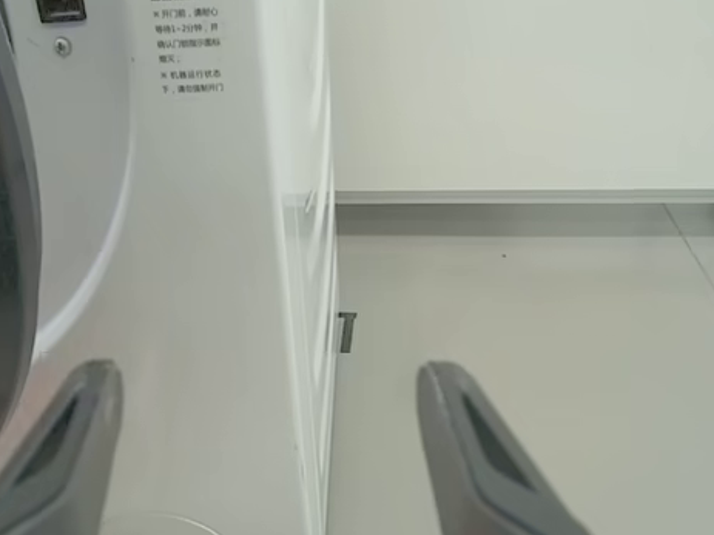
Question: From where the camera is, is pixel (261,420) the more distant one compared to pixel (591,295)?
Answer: no

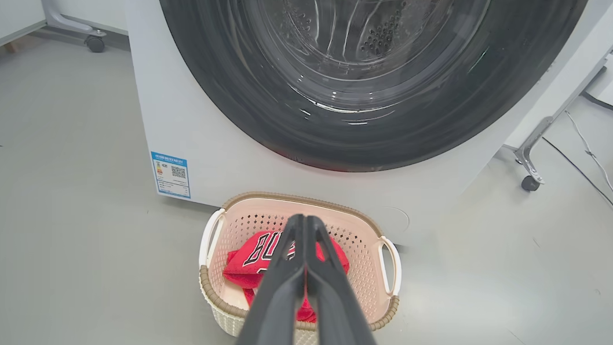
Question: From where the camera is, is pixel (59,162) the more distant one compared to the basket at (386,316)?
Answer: yes

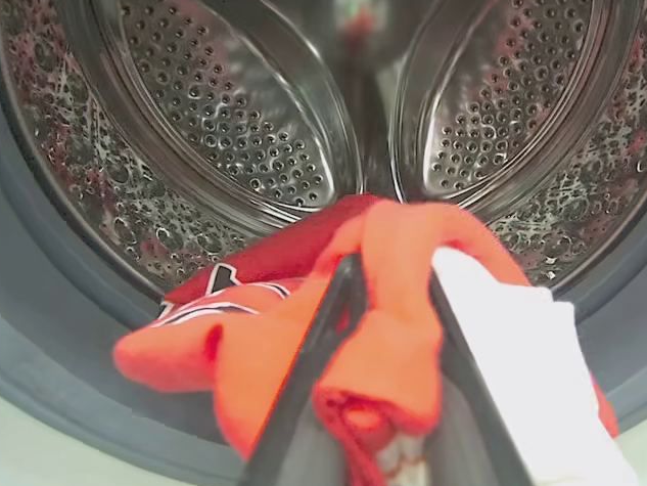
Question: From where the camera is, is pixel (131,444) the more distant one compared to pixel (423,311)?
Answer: yes

